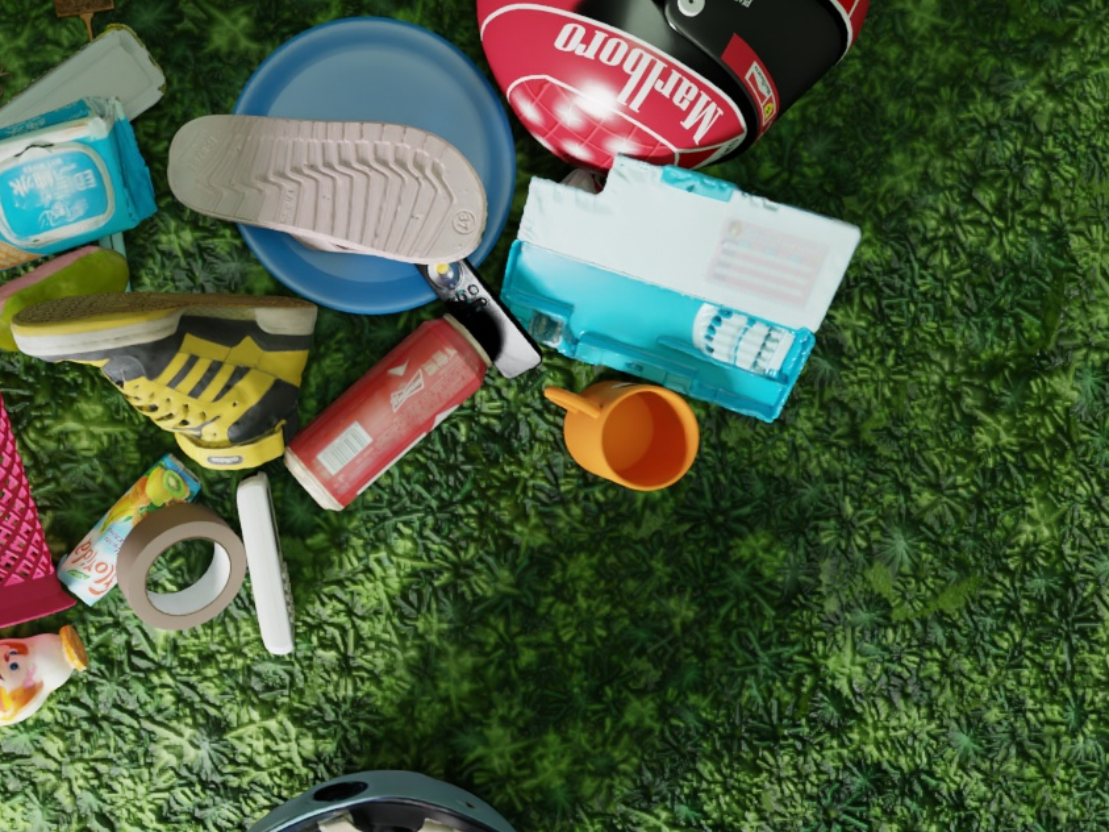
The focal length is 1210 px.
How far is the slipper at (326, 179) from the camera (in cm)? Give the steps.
Edges: (169, 147), (488, 211)
Real span parallel to the image plane ≈ 23.9 cm
Span in pixels = √((488 − 169)² + (211 − 147)²) = 325 px
Distance from the camera = focal length × real span ÷ span in pixels = 1210 × 23.9 ÷ 325 = 89.0 cm
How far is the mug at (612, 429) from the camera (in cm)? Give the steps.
Edges: (563, 433), (699, 433)
Real span parallel to the image plane ≈ 10.5 cm
Span in pixels = 699 − 563 = 136 px
Distance from the camera = focal length × real span ÷ span in pixels = 1210 × 10.5 ÷ 136 = 93.4 cm
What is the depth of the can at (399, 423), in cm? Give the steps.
Edges: (303, 488), (473, 336)
Real span parallel to the image plane ≈ 17.4 cm
Span in pixels = √((473 − 303)² + (488 − 336)²) = 228 px
Distance from the camera = focal length × real span ÷ span in pixels = 1210 × 17.4 ÷ 228 = 92.3 cm
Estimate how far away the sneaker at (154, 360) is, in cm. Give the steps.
Edges: (10, 329), (312, 339)
Real span parallel to the image plane ≈ 21.5 cm
Span in pixels = √((312 − 10)² + (339 − 329)²) = 302 px
Distance from the camera = focal length × real span ÷ span in pixels = 1210 × 21.5 ÷ 302 = 86.1 cm
